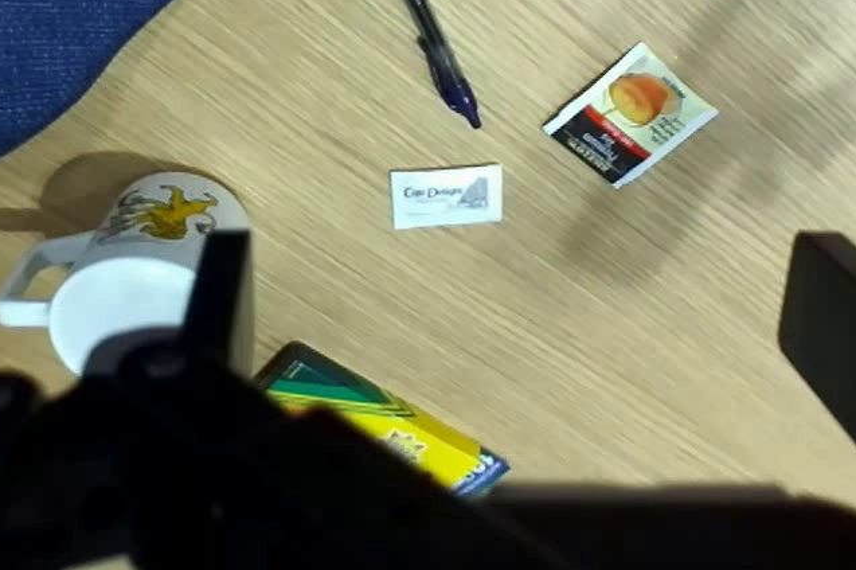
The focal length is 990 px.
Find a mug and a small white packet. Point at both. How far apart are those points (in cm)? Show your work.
Mug: pixel (122, 292), depth: about 45.6 cm
Small white packet: pixel (450, 195), depth: about 51.4 cm
Offset across the image: about 16.4 cm
Depth offset = 51.4 - 45.6 = 5.8 cm
Distance = sqrt(offset across the image^2 + depth offset^2) = sqrt(16.4^2 + 5.8^2) = 17.4 cm
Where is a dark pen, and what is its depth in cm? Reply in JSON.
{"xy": [438, 57], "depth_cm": 46.5}
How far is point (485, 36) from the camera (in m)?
0.466
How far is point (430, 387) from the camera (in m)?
0.597
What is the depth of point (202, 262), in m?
0.142
